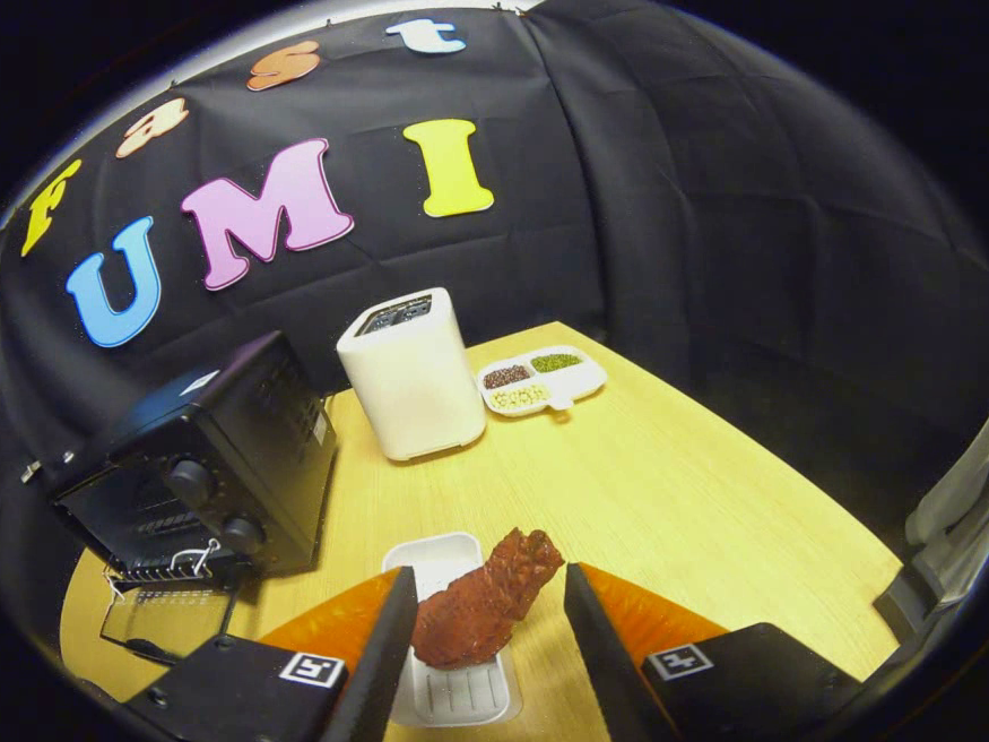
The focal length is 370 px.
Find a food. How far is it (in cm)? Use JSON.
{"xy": [468, 614], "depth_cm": 15.6}
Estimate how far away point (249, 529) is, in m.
0.224
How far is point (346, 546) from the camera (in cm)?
29.1
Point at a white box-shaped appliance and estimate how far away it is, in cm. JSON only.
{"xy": [404, 352], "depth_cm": 31.2}
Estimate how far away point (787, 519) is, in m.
0.183
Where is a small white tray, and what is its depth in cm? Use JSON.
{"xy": [468, 697], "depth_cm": 14.5}
